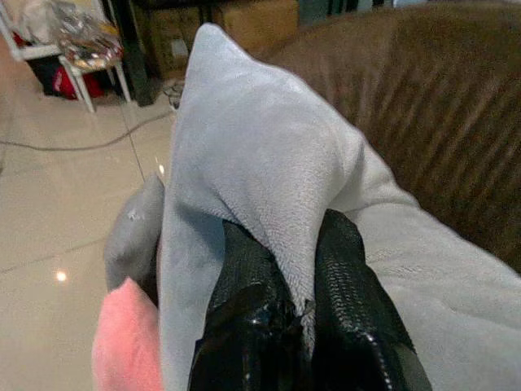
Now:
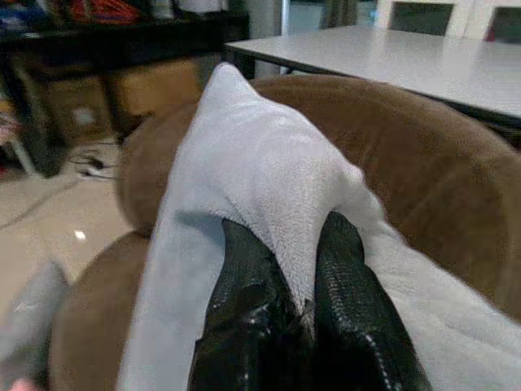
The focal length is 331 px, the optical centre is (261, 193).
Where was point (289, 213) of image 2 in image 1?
moved
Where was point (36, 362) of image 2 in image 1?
[144, 267]
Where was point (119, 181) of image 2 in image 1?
hidden
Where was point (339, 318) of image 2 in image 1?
on the gripper
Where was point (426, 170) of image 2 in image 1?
out of view
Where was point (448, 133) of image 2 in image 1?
out of view
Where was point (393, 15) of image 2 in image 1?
out of view
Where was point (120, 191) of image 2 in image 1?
hidden
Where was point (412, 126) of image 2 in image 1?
out of view
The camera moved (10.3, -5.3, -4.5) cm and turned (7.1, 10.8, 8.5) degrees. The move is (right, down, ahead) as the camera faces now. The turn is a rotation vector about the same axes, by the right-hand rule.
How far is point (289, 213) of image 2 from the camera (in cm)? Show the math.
In image 1: it moved, so can't triangulate
Estimated depth ≈ 6.8 cm
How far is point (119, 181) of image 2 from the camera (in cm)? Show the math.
In image 1: hidden, so can't triangulate
Estimated depth ≈ 75.2 cm
